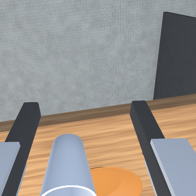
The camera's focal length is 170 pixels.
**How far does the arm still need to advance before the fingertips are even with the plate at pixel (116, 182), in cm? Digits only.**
6

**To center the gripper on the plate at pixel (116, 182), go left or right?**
right

